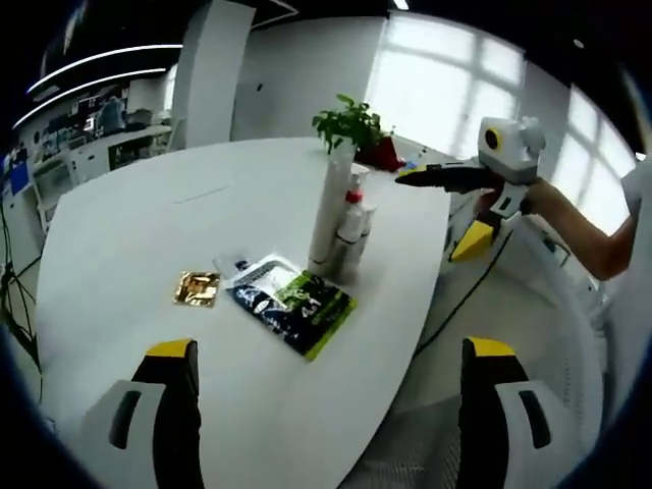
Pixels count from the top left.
camera to the white table at pixel column 153, row 214 distance pls
Tell me briefly.
It's roughly 37 cm from the lens.
what is distance of point column 385, row 174 to the camera
Tell me briefly.
About 103 cm.
What is the distance between the camera and the tall white tube at pixel column 331, row 204? Tell me briefly.
The camera is 27 cm from the tall white tube at pixel column 331, row 204.
How far into the scene is the smaller bottle at pixel column 366, row 233, counting from the camera? Tell me briefly.
Roughly 31 cm from the viewpoint.
Between point column 268, row 64 and the gold sachet at pixel column 197, row 288, which is at greater depth? Tell me briefly.
Point column 268, row 64.
Tell me the depth offset from point column 217, row 204 to the potted plant at pixel column 351, row 127. Tell me briefly.
The gap is 48 cm.
depth of point column 168, row 157
Tell me briefly.
That's 71 cm.
